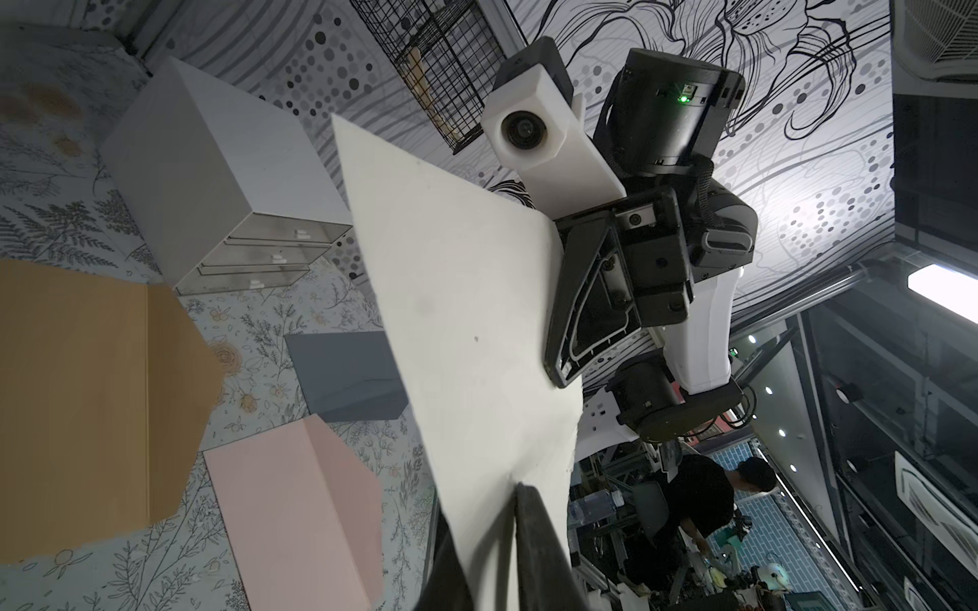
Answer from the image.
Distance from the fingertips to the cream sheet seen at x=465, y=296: 5.4 centimeters.
